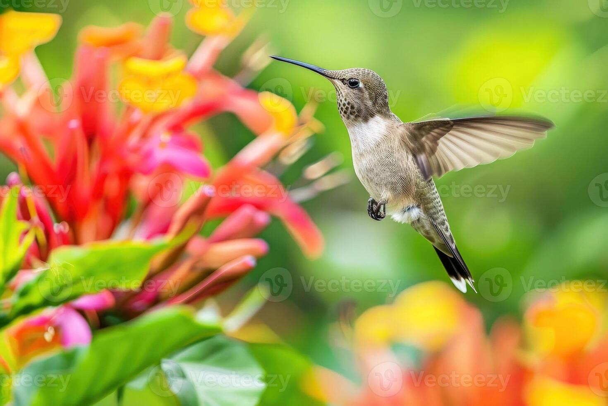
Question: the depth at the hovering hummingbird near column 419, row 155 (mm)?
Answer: ~304 millimeters.

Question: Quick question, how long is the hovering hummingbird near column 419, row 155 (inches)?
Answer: ~3.7 inches.

